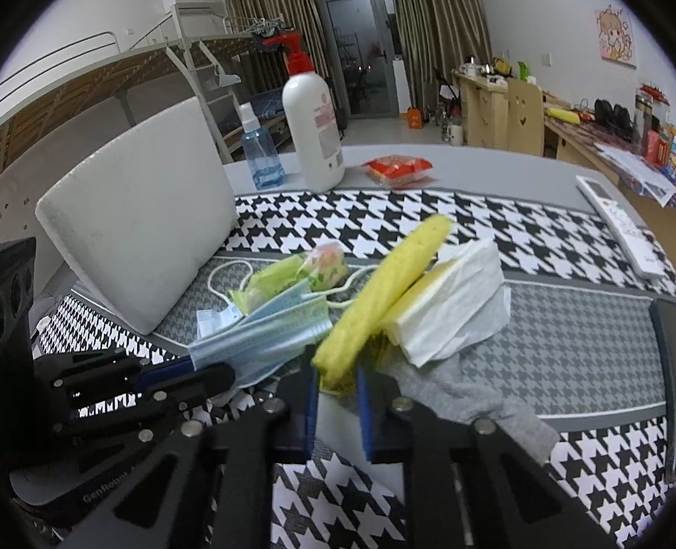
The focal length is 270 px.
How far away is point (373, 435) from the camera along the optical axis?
68mm

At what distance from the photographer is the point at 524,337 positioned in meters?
0.143

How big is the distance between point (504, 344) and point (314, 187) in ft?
0.857

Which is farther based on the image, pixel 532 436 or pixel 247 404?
pixel 247 404

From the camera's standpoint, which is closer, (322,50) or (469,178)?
(469,178)

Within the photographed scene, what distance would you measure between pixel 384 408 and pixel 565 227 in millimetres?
272

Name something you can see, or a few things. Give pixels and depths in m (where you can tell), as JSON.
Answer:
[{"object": "white remote control", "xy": [620, 226]}, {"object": "grey cloth", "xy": [460, 388], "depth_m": 0.123}, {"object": "red snack packet", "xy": [398, 165], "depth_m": 0.287}, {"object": "yellow foam-net fruit sleeve", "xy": [380, 301]}, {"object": "blue spray bottle", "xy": [259, 152], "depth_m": 0.336}, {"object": "white folded tissue", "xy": [455, 301], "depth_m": 0.144}]

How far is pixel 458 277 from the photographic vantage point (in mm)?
148

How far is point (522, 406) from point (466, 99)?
259.3cm

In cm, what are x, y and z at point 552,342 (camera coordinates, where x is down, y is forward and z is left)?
(4.3, 13.4, -14.2)

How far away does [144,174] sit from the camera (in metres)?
0.172

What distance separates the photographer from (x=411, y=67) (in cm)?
256.5

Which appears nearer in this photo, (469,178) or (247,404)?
(247,404)

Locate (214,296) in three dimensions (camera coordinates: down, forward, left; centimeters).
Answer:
(1.9, 22.6, 11.1)

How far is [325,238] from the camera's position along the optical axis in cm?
25.2

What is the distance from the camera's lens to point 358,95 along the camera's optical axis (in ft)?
10.565

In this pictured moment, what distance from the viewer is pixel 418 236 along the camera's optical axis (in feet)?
0.464

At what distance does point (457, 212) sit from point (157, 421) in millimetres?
285
